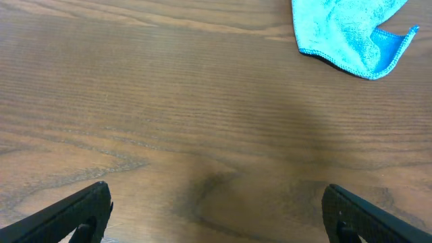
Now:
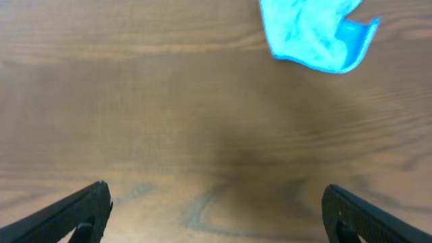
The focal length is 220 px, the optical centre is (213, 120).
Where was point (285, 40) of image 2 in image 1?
[315, 36]
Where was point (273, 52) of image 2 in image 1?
[300, 46]
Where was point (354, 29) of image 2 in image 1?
[387, 38]
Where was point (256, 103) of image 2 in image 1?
[276, 93]
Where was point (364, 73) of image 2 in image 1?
[394, 84]
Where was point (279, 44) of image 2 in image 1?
[308, 38]
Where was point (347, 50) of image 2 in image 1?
[379, 57]
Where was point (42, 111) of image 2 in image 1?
[34, 61]
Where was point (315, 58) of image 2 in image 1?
[344, 59]
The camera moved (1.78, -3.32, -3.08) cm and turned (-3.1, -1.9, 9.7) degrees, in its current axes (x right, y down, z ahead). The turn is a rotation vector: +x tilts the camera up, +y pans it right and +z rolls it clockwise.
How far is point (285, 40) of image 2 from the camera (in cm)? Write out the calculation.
Same point in image 1: (315, 36)
Lens distortion: small
Corrected for the turn = (315, 36) rotated by (3.1, 1.9, -9.7) degrees = (309, 3)
Shift in y = 3 − 40 = -37 px
Pixels from centre = 3 − 120 = -117 px
Depth = (focal length × move down − pixels from centre × move ahead) ÷ shift = (220 × (-3.32) − (-117) × (-3.08)) ÷ (-37) = (-730.4 − 360.36) ÷ (-37) = -1090.76 ÷ (-37) = 29.5 cm
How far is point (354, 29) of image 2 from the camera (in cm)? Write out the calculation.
Same point in image 1: (387, 38)
Lens distortion: small
Corrected for the turn = (387, 38) rotated by (3.1, 1.9, -9.7) degrees = (386, -9)
Shift in y = -9 − 29 = -38 px
Pixels from centre = -9 − 120 = -129 px
Depth = (focal length × move down − pixels from centre × move ahead) ÷ shift = (220 × (-3.32) − (-129) × (-3.08)) ÷ (-38) = (-730.4 − 397.32) ÷ (-38) = -1127.72 ÷ (-38) = 29.7 cm
